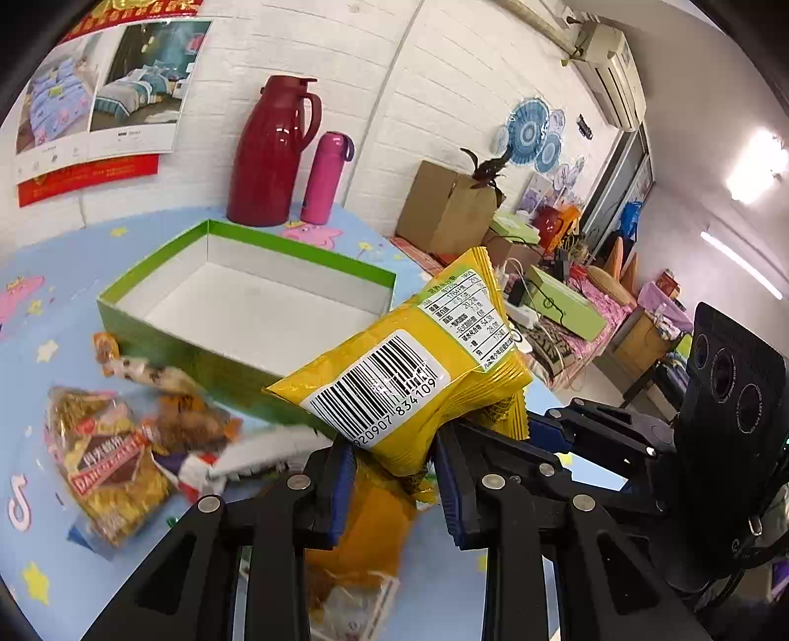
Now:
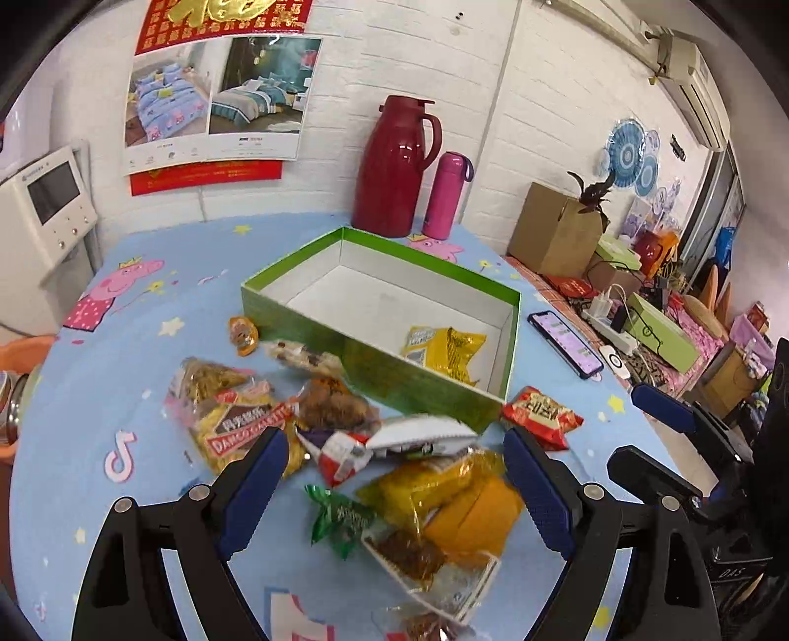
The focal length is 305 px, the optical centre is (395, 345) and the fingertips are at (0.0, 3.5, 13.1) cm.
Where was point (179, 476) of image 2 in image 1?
[59, 521]
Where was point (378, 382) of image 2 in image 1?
[239, 392]
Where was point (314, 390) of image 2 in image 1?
[165, 411]
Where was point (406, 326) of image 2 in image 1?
[272, 323]
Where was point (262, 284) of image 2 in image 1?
[118, 295]
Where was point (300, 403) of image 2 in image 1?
[154, 425]
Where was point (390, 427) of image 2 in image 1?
[240, 446]
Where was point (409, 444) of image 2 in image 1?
[258, 465]
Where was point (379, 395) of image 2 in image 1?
[242, 405]
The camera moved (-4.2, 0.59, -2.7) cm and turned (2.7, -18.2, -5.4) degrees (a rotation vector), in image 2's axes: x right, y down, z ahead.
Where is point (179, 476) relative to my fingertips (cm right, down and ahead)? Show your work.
In image 1: (59, 521)
Lens distortion: too large to triangulate
Estimated depth ≈ 18.8 cm
Right of the camera ≈ -17.9 cm
Down from the camera ≈ 10.9 cm
Offset = (right, down, depth) − fingertips = (-17.9, 10.9, 18.8) − (0.0, 3.5, 13.1) = (-17.9, 7.4, 5.7) cm
Is that point where the fingertips would close? no
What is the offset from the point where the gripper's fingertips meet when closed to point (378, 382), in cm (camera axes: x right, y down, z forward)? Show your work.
In image 1: (239, 392)
Lens distortion: too large to triangulate
Estimated depth ≈ 27.2 cm
Right of the camera = (x − centre x) × depth / focal length = (378 − 395) × 27.2 / 305 = -1.5 cm
Down from the camera = (y − centre y) × depth / focal length = (382 − 345) × 27.2 / 305 = 3.3 cm
Offset = (right, down, depth) − fingertips = (-1.5, 3.3, 27.2) − (0.0, 3.5, 13.1) = (-1.5, -0.2, 14.1) cm
Is that point where the fingertips would close? no
